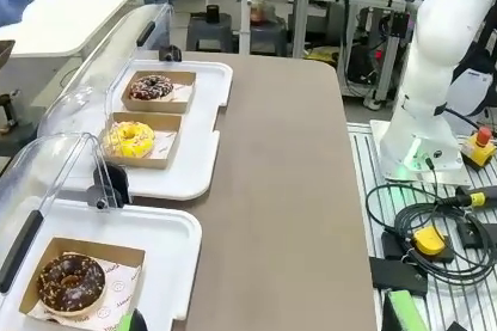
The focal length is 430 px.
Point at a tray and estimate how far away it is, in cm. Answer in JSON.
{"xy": [169, 236], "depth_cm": 62.6}
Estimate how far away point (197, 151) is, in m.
0.777
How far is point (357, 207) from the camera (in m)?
0.695
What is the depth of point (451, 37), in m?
0.726
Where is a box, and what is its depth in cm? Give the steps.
Location: (184, 80)
Edge pixels: (125, 90), (193, 93)
Size in the image = √((193 − 125)² + (93 − 90)²) = 68 px
Actual size ≈ 14.7 cm
Depth = focal length × actual size / size in the image = 430 × 14.7 / 68 = 93.0 cm
